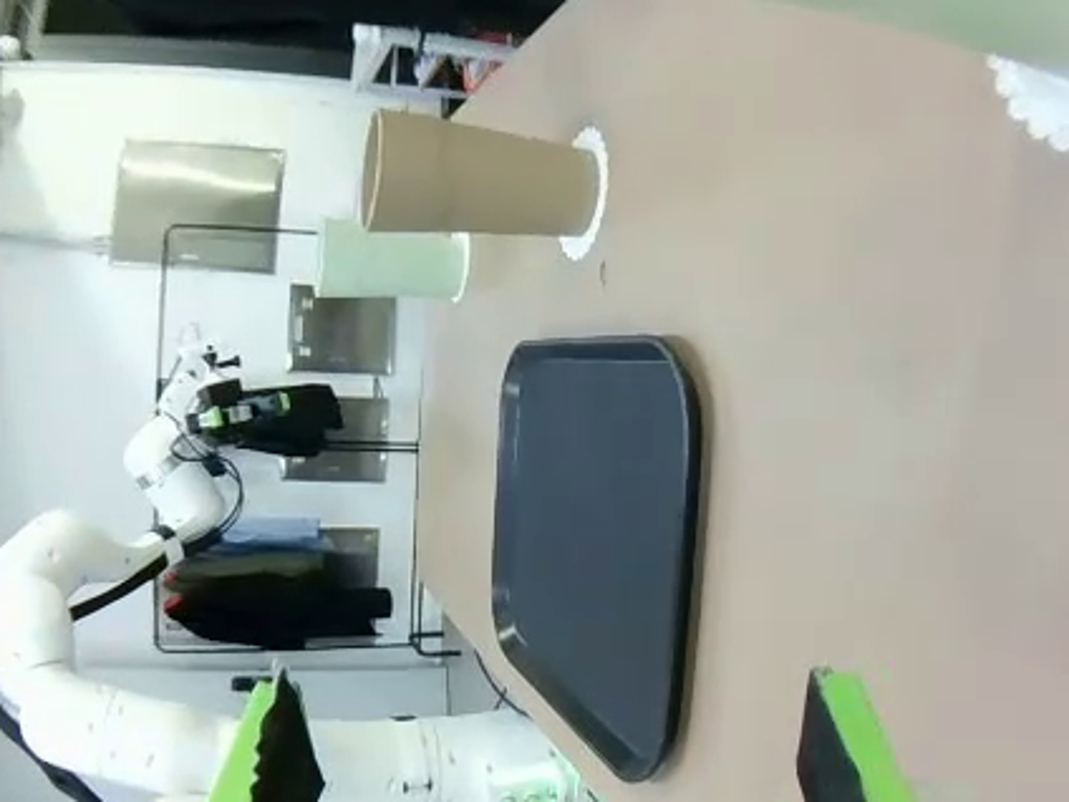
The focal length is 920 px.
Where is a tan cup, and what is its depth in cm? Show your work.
Pixel: (439, 177)
Opposite edges: (478, 234), (482, 130)
Span in pixels = √((482 - 478)² + (234 - 130)²) = 104 px
Actual span ≈ 7.1 cm
Depth = focal length · actual span / span in pixels = 920 · 7.1 / 104 = 62.8 cm
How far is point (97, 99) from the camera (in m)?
3.943
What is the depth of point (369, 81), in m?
3.636
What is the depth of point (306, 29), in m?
2.468
